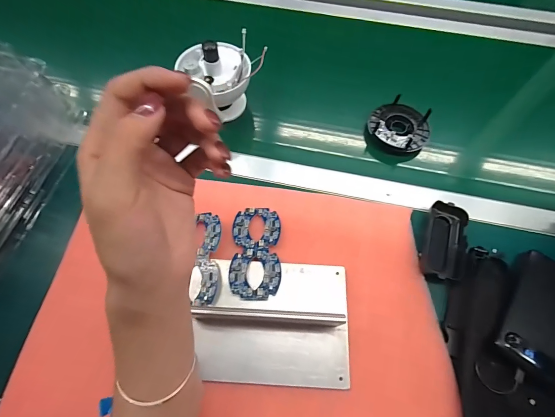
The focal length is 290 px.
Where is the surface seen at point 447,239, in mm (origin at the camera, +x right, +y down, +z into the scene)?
(246, 45, 423)

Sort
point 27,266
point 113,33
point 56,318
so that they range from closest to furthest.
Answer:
1. point 56,318
2. point 27,266
3. point 113,33

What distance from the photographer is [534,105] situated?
2.557 ft

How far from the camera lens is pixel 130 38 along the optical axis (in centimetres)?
123.4

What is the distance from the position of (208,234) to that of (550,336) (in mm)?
440

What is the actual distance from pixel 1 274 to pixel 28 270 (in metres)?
0.034

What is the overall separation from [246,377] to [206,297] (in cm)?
10.2

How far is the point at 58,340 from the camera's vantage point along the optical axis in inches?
15.11

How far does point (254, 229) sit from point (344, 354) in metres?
0.192

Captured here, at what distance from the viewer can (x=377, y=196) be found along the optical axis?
453mm

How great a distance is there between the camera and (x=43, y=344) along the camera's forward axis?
369mm

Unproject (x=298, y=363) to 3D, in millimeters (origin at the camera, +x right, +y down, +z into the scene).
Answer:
(24, 181, 341)

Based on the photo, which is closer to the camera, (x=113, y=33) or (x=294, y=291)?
(x=294, y=291)

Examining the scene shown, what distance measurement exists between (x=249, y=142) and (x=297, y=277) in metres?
0.304

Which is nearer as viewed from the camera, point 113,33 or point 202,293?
point 202,293

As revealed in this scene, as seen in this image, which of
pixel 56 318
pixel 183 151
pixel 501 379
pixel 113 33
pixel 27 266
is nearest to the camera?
pixel 183 151

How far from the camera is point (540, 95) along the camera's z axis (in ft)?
2.506

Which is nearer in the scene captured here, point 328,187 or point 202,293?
point 202,293

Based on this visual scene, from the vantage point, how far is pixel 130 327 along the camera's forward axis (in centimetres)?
18.9

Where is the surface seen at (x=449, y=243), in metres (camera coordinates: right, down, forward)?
(0.247, 0.051, 0.419)

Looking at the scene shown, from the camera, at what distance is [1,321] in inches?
16.08

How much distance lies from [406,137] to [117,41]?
1266 millimetres

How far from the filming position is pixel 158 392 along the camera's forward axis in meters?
0.224
